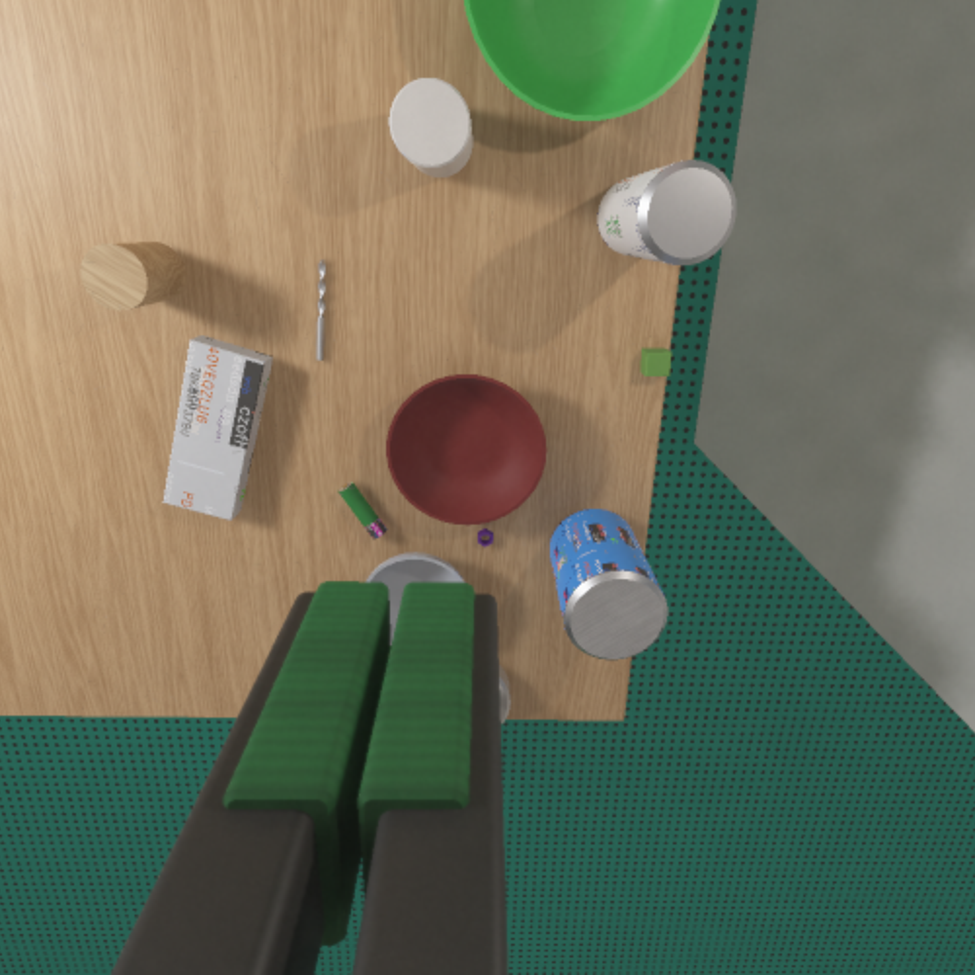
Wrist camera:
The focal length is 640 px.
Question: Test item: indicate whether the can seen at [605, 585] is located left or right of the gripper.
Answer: right

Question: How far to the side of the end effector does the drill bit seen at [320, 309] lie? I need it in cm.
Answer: left by 11.2 cm

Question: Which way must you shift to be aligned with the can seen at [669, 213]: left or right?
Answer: right

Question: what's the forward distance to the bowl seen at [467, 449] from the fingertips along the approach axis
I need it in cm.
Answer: 41.6 cm

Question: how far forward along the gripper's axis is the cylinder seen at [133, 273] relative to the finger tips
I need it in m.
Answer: 0.363 m

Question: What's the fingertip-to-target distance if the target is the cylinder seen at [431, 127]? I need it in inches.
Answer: 13.9 in

